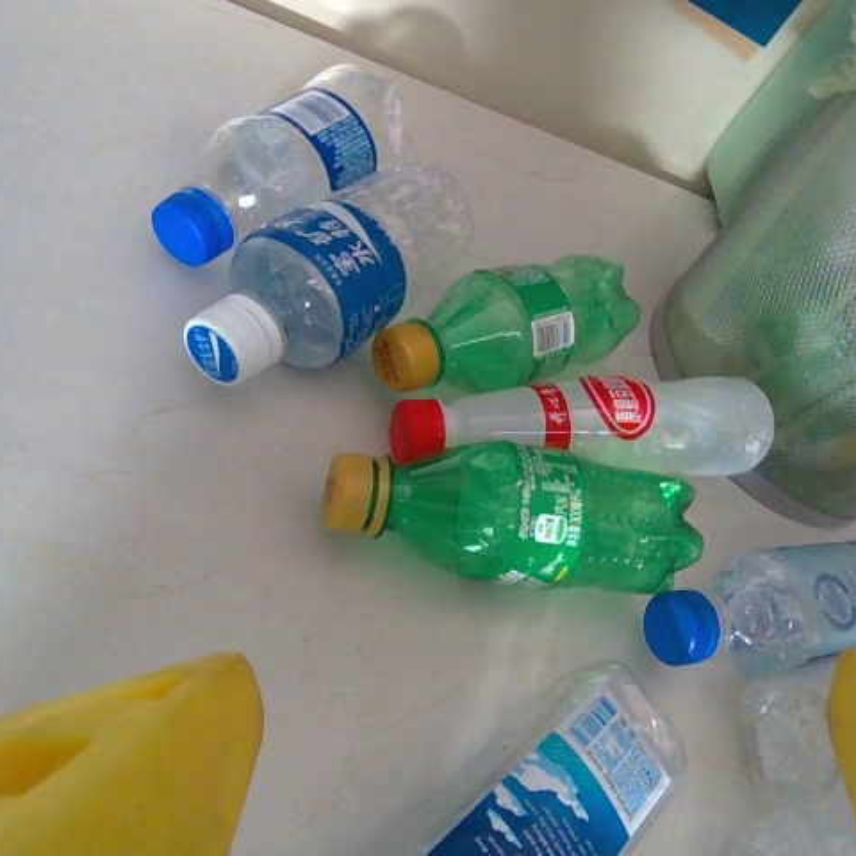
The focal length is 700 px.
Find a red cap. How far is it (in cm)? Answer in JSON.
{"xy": [418, 437], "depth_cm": 30.2}
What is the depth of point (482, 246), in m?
0.443
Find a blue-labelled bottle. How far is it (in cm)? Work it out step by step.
Pixel: (327, 275)
Edge pixels: (292, 213), (365, 342)
Apparent span = √((365 - 292)² + (342 - 213)²) = 148 px
True span ≈ 6.0 cm
Depth = focal length · true span / apparent span = 700 · 6.0 / 148 = 28.4 cm
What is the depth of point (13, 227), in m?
0.286
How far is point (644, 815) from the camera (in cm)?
22.8
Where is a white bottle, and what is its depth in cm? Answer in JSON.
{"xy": [279, 159], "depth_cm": 31.7}
